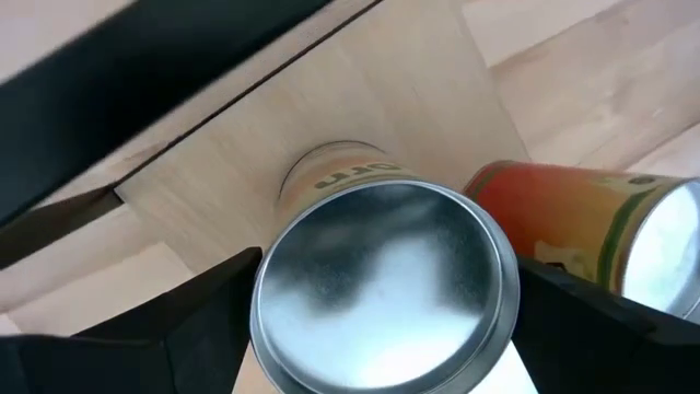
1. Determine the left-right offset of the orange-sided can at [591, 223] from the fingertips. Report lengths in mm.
right: 90
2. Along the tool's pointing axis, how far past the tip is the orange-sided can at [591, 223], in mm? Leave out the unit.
36
